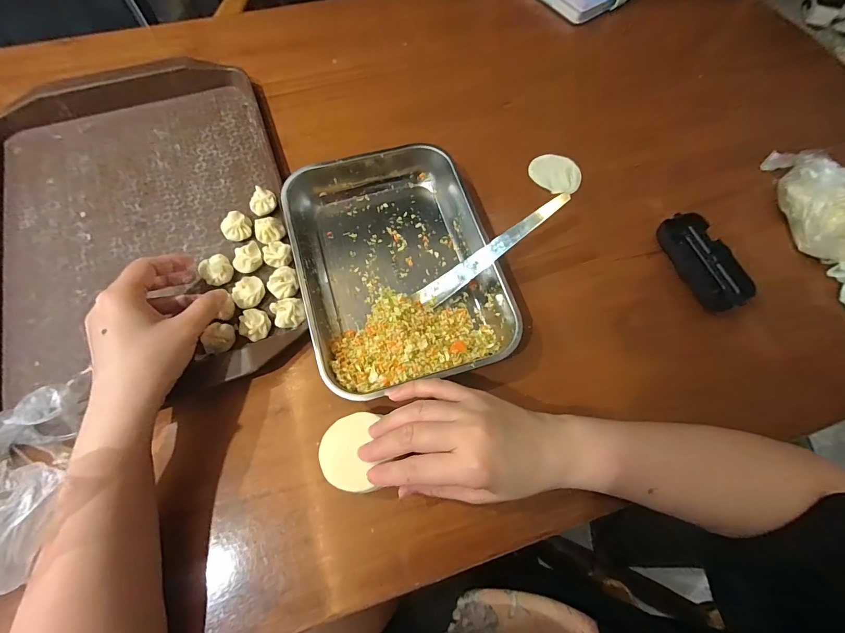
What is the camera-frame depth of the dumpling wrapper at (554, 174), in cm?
45.0
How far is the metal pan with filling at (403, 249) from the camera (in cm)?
38.0
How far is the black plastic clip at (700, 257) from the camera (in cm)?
40.3
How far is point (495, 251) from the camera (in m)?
0.36
